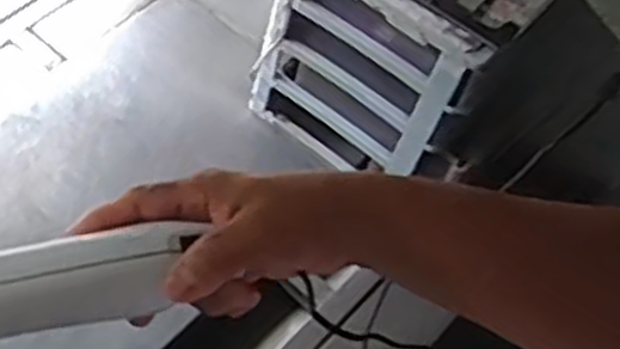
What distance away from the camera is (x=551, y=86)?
2.973 ft

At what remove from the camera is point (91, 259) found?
455mm

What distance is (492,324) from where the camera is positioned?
503 millimetres

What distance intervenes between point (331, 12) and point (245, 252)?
45.1cm

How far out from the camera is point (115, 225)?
18.79 inches

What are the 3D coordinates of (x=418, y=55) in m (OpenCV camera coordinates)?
(0.095, -0.106, 0.830)

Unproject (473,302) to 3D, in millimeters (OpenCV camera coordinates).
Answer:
(83, 65, 497)

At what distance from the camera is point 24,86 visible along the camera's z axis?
3.236ft

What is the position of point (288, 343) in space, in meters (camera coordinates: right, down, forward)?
(-0.021, 0.149, 0.834)

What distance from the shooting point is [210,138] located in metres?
1.003

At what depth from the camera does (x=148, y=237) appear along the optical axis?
46.3 centimetres

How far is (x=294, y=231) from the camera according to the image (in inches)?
17.96

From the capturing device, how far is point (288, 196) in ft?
1.503
